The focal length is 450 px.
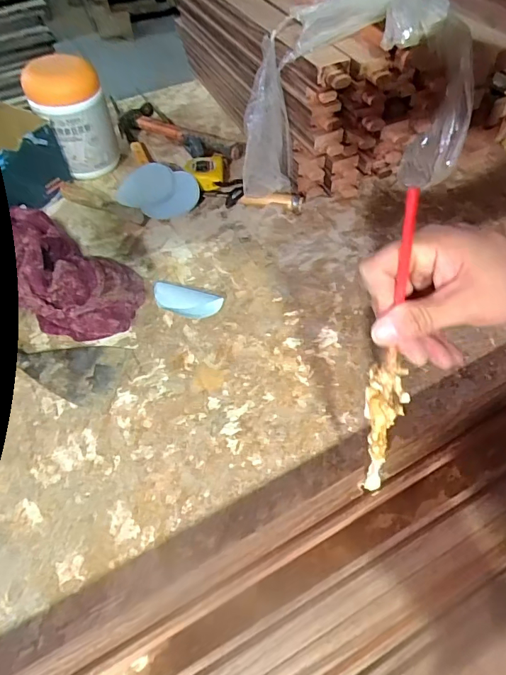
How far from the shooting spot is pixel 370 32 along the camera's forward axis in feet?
1.817

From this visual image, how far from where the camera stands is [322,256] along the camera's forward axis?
24.85 inches

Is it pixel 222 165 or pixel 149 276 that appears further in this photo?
pixel 222 165

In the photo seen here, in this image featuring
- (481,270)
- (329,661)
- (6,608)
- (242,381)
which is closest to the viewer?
(481,270)

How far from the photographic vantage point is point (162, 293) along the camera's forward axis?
0.585m

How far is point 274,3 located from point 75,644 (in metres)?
0.807

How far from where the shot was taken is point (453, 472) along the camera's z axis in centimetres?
43.7

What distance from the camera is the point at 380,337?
315 mm

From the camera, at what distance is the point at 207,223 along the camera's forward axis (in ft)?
2.242

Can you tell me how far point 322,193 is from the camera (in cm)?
69.4

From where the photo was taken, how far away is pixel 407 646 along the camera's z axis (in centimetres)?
32.6

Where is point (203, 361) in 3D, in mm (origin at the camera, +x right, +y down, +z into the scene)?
(-59, 28, 533)

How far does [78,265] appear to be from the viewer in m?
0.504

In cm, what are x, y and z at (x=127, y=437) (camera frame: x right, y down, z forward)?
(-13.5, 10.8, 48.0)

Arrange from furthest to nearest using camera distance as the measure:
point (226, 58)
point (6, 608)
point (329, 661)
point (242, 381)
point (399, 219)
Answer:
point (226, 58) → point (399, 219) → point (242, 381) → point (6, 608) → point (329, 661)

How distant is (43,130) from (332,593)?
2.292ft

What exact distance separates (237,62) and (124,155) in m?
0.249

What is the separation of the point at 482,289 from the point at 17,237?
498mm

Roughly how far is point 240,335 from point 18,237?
28.7 cm

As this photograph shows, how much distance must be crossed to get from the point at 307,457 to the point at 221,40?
707 mm

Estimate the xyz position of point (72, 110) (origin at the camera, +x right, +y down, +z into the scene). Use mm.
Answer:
(-268, -337, 662)

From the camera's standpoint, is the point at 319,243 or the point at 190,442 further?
the point at 319,243

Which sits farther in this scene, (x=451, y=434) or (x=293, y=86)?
(x=293, y=86)
